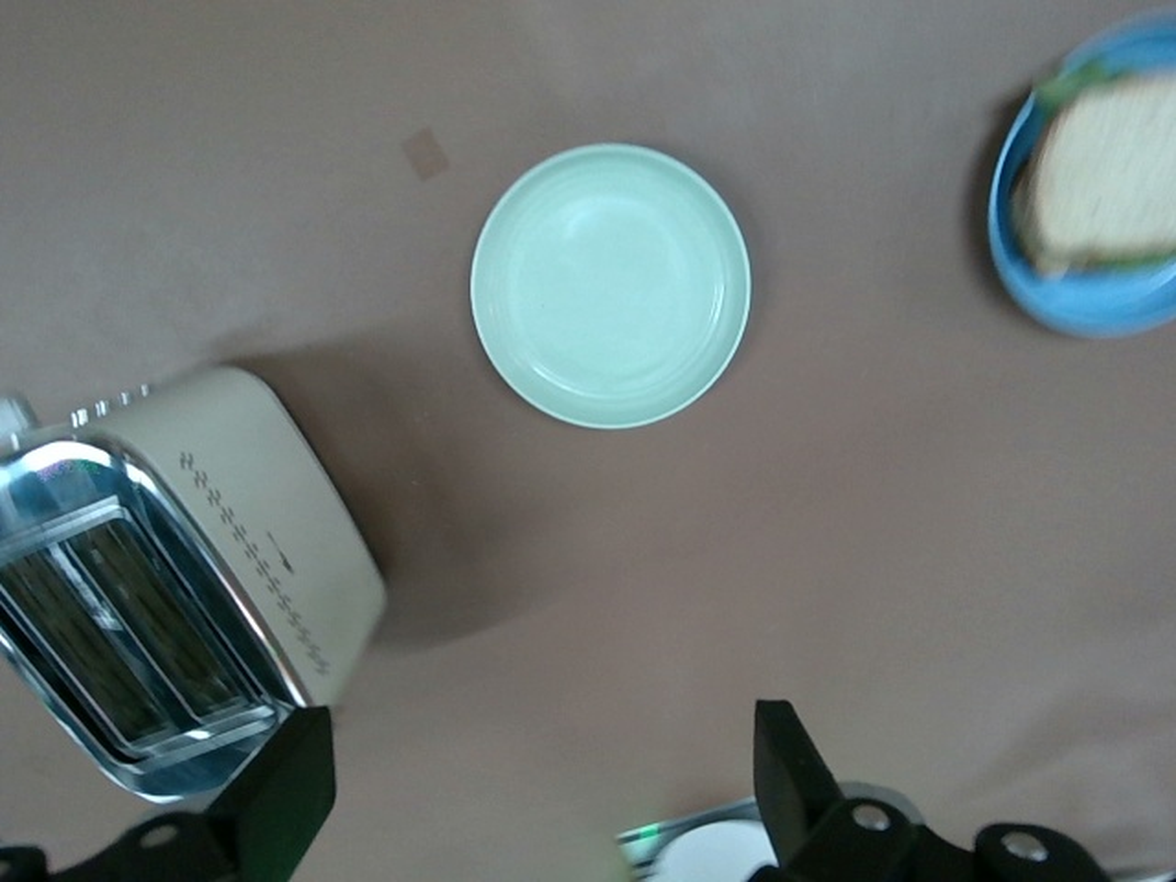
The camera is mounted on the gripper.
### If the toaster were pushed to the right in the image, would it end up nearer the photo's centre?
yes

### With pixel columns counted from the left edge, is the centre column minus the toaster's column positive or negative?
positive

